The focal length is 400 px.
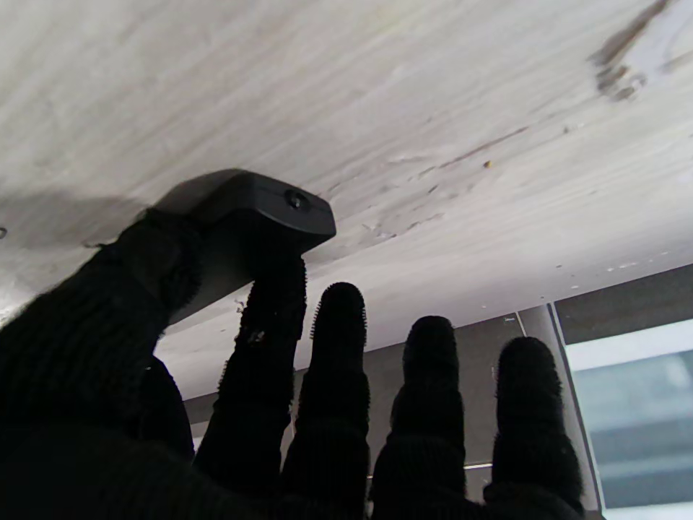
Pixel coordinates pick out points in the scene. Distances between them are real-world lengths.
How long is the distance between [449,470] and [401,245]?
84 mm

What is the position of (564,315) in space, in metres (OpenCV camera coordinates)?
(0.232, 0.060, 0.452)

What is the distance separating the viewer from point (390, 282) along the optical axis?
8.42 inches

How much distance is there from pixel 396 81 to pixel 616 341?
45.2 centimetres

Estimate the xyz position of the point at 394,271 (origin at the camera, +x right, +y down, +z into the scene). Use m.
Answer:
(0.023, 0.005, 0.196)

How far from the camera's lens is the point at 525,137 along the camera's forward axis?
0.112m

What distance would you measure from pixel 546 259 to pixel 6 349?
25.6cm

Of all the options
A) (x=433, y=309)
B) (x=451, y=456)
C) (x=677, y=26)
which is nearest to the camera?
(x=677, y=26)

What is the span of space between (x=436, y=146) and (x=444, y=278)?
138 millimetres

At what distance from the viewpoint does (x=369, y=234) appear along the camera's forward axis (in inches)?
5.76

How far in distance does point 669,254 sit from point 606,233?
5.62 inches

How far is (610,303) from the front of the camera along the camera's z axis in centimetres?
43.7

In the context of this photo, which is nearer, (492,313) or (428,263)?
(428,263)

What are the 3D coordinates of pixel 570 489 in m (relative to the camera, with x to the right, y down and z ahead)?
(0.057, 0.059, 0.107)

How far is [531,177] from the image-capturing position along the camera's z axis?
0.135 m

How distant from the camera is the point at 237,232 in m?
0.098

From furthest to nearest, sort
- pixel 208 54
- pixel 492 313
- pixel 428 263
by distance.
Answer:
pixel 492 313
pixel 428 263
pixel 208 54

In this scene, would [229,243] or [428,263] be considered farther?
[428,263]

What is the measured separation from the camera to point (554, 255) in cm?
23.9

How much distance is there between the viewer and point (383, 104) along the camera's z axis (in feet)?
0.279

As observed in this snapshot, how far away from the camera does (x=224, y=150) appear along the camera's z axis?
0.085 m

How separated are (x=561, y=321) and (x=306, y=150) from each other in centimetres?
44.1

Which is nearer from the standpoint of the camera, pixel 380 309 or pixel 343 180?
pixel 343 180
